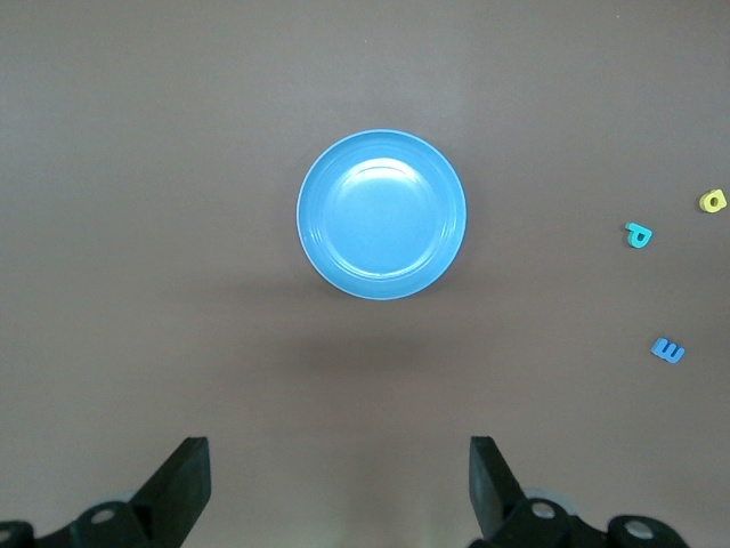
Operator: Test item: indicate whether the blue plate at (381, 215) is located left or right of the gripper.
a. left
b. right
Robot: b.
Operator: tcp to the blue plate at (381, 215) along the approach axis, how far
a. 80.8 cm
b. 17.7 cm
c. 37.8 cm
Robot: c.
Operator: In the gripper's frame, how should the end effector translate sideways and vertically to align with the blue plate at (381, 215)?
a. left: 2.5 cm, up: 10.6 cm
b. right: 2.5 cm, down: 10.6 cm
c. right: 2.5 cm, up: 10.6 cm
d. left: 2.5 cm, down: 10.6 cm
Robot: c.
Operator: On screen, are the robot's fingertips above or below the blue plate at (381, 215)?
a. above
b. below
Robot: b.
